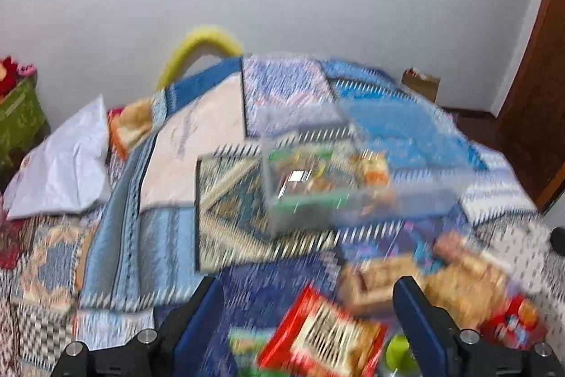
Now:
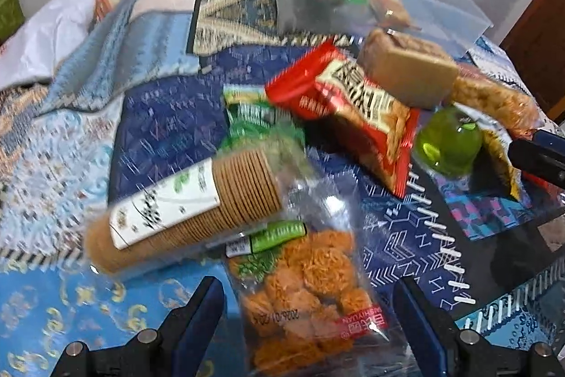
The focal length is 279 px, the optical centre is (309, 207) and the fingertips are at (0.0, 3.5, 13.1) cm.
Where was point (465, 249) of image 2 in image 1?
out of view
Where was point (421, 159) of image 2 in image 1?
[385, 368]
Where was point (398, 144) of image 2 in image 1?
[360, 374]
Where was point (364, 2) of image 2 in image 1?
[346, 202]
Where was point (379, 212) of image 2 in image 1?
out of view
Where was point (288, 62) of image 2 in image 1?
[278, 289]
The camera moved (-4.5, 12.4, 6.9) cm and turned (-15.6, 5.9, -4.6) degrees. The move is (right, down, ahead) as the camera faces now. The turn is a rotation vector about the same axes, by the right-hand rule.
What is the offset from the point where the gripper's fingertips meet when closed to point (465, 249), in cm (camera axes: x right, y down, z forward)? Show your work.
Match in image 1: out of view, so can't triangulate
Depth ≈ 15.1 cm
Right of the camera ≈ 9.6 cm
Down from the camera ≈ 2.5 cm
From the fingertips = (right, down, depth) - fingertips = (9.6, 2.5, 15.1) - (0.0, 3.5, 13.1) = (9.6, -1.0, 2.0) cm
Between the fingers? no
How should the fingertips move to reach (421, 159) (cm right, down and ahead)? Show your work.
Match in image 1: (385, 368)
Lens distortion: too large to triangulate
Depth ≈ 18.5 cm
Right of the camera ≈ 8.0 cm
Down from the camera ≈ -3.4 cm
From the fingertips = (right, down, depth) - fingertips = (8.0, -3.4, 18.5) - (0.0, 3.5, 13.1) = (8.0, -6.9, 5.4) cm
Between the fingers? no
